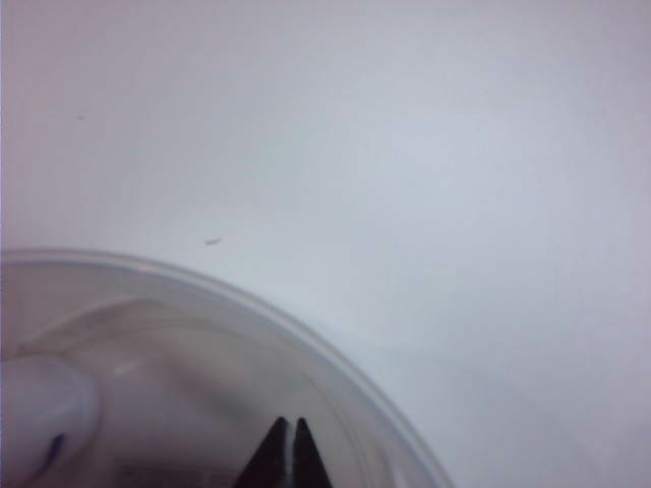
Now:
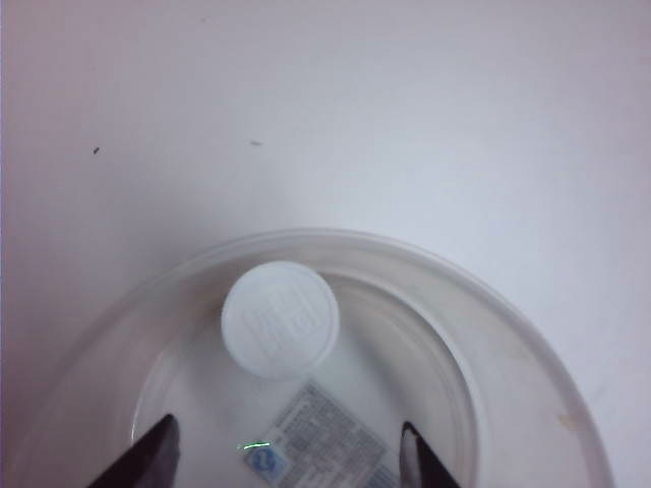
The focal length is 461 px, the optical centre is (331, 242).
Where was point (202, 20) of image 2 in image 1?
[73, 110]
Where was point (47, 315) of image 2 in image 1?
out of view
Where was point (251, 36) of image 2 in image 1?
[141, 101]
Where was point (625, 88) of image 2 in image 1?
out of view
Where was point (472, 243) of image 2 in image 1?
[541, 236]
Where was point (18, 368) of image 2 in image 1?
out of view
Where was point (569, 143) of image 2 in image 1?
[606, 48]
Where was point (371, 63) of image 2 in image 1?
[307, 64]
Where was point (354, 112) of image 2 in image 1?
[314, 137]
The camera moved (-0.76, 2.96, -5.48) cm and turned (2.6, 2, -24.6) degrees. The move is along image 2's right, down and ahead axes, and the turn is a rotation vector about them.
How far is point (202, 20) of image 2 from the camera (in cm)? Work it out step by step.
Same point in image 1: (73, 110)
Lens distortion: small
Without the rotation = (73, 110) rotated by (-2.6, -2, 24.6) degrees = (131, 31)
Shift in x = 131 - 202 = -71 px
Pixels from centre = 131 - 331 = -200 px
Depth = (focal length * move right - pixels from centre * move ahead) / shift = (461 * (-0.76) - (-200) * (-5.48)) / (-71) = (-350.36 - 1096) / (-71) = -1446.36 / (-71) = 20.4 cm
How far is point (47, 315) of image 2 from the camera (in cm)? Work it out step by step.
Same point in image 1: out of view, so can't triangulate
Estimated depth ~ 18.2 cm
